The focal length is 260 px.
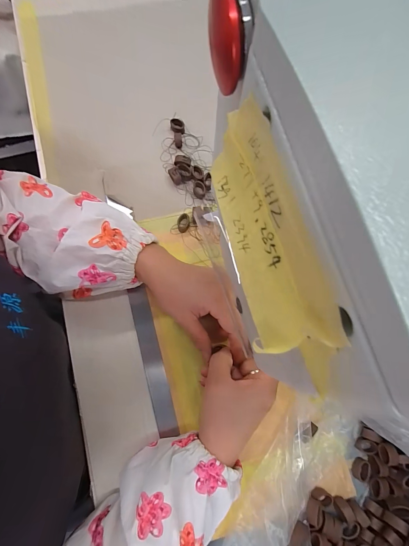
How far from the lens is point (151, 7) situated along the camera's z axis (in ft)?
1.61

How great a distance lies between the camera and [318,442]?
0.24m

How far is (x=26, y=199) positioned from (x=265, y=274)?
10.90 inches

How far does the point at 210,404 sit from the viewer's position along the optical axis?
0.21m

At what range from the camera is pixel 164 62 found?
1.738 ft

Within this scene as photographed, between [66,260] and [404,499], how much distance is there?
40.1 centimetres

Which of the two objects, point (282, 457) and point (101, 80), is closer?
point (282, 457)

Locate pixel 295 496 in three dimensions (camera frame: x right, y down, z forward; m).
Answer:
(0.088, 0.218, 0.219)

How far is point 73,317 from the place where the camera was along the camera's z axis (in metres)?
0.29

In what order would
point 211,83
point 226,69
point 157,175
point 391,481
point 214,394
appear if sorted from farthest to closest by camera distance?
point 211,83 > point 157,175 > point 391,481 > point 214,394 > point 226,69

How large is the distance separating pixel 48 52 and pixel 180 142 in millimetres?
374

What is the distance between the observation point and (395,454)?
232 mm

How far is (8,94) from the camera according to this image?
22.62 inches

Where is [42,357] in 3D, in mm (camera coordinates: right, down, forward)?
(-140, 76, 213)

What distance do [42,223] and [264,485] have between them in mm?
342

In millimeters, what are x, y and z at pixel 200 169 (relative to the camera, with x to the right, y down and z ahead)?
(-6, -127, 360)

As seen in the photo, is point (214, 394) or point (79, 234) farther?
point (79, 234)

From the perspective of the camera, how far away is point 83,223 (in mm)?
255

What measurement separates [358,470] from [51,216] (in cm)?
40.6

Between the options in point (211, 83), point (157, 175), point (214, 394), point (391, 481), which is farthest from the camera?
point (211, 83)

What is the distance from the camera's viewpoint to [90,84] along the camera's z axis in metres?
0.59
